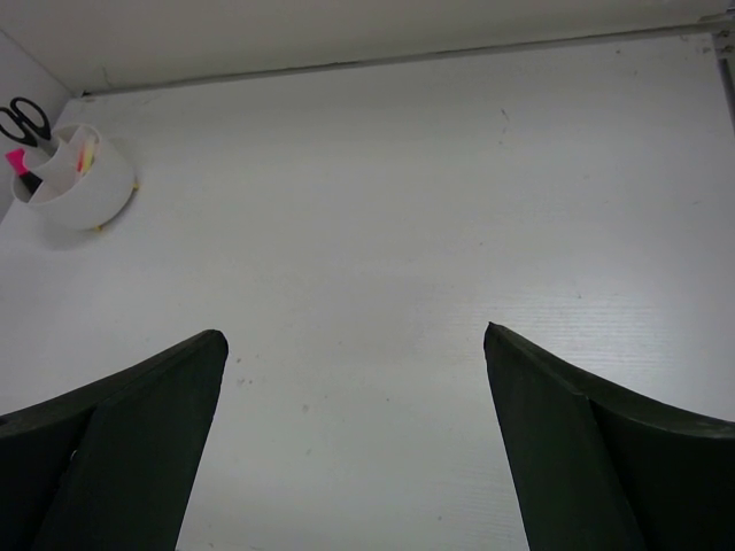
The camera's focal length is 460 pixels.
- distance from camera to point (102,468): 82 mm.
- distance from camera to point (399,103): 680 mm.
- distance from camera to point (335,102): 712 mm.
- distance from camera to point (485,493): 432 mm.
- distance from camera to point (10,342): 652 mm.
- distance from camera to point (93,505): 79 mm.
